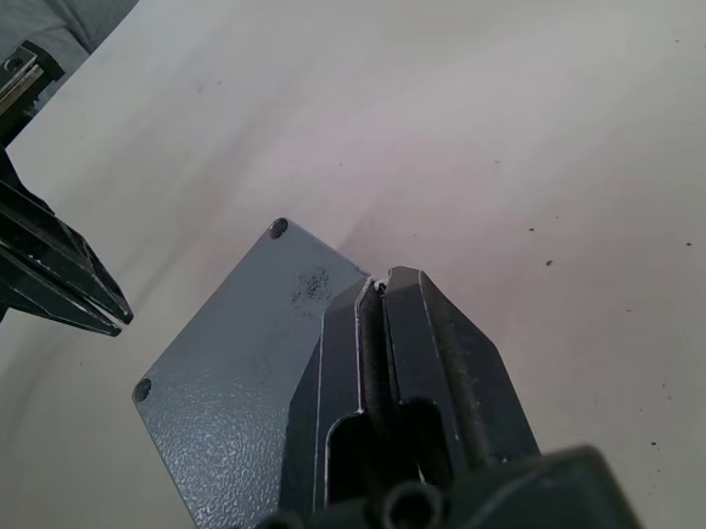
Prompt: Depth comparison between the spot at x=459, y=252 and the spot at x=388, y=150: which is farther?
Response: the spot at x=388, y=150

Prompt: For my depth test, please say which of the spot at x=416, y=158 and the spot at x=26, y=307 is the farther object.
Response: the spot at x=416, y=158

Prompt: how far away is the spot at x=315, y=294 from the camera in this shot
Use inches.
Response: approx. 5.0 in

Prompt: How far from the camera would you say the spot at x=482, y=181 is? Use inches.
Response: approx. 7.4 in

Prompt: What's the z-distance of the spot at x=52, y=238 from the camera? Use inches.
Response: approx. 6.3 in

